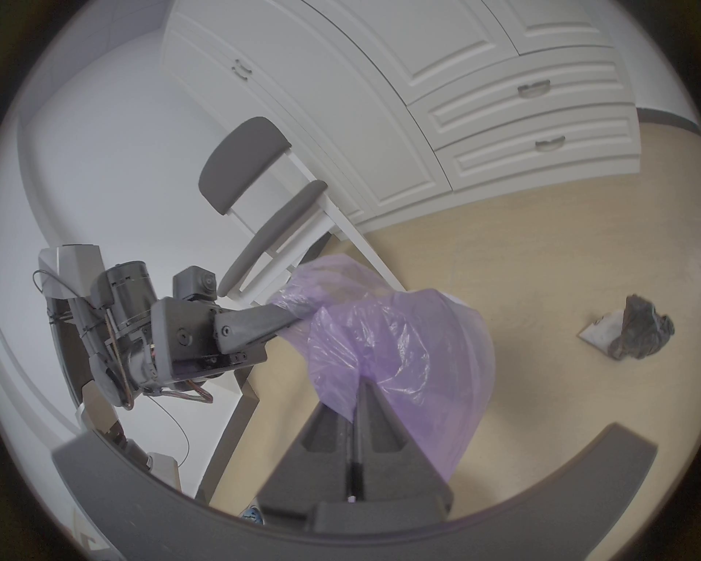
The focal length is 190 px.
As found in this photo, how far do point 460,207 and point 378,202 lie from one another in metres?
0.378

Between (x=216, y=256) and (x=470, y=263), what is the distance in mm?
1155

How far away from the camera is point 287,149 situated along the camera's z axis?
23.14 inches

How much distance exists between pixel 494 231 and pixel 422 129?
0.418m

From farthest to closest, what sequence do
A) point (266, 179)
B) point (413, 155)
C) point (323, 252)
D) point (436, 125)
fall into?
point (323, 252) > point (266, 179) > point (413, 155) > point (436, 125)

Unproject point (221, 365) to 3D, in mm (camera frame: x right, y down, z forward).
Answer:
(-97, 63, 117)

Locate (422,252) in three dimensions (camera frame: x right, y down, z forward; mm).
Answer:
(276, -111, 697)

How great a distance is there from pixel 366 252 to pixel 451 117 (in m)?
0.530

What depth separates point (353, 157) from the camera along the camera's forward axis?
28.47 inches

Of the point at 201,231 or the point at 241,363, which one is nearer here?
the point at 241,363

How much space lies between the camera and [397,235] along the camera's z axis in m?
0.889

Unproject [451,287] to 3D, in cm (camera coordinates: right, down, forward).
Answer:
(29.7, 1.9, 51.7)

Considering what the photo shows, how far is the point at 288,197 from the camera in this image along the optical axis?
1.075 m

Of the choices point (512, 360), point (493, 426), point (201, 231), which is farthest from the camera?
point (201, 231)

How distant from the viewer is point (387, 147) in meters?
0.625

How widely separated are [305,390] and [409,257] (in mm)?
645

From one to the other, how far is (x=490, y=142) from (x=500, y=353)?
0.633 metres

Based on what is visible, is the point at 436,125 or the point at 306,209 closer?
the point at 306,209

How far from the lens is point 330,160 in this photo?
2.540ft

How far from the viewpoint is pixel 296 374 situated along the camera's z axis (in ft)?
2.366

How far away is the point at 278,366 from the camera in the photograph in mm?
847

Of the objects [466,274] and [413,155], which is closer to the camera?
[466,274]

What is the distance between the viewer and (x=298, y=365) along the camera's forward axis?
75.4 cm
